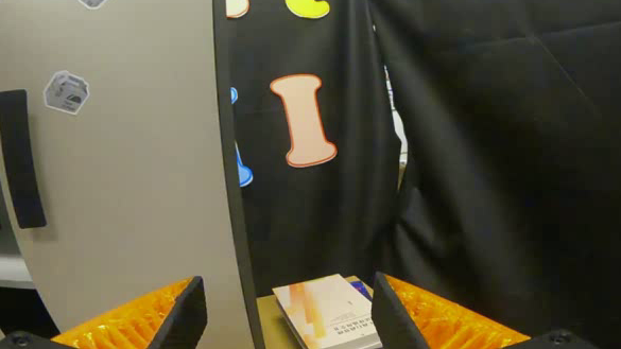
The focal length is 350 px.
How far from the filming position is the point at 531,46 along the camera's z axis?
1.928ft

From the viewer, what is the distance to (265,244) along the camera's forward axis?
3.168 feet

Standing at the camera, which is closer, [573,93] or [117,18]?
[117,18]

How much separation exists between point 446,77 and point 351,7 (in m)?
0.505

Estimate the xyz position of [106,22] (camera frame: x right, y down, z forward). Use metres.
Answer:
(-0.213, -0.175, 0.271)

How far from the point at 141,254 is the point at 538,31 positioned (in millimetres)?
854

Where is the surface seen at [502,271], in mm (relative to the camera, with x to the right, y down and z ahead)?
(525, 313, 788)

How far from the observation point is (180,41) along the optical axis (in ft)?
1.033

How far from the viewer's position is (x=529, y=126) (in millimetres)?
657

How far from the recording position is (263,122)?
3.107ft

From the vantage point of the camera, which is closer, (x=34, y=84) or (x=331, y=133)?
(x=34, y=84)

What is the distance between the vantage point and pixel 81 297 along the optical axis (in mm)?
297

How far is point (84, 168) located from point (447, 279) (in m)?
1.055

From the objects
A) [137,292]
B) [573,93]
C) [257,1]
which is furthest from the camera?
[257,1]

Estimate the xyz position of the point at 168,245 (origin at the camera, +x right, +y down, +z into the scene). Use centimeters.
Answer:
(-15.6, 9.3, 34.5)

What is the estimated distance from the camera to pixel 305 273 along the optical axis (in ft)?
3.437

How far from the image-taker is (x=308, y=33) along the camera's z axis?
1.024 metres

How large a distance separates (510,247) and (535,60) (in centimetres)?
53.1

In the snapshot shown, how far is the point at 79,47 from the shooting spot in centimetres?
26.2

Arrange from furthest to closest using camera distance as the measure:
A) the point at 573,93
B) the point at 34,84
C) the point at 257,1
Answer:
1. the point at 257,1
2. the point at 573,93
3. the point at 34,84

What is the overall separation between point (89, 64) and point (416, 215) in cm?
107.8

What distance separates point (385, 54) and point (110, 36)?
3.270 ft

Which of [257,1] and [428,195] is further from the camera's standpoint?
[428,195]
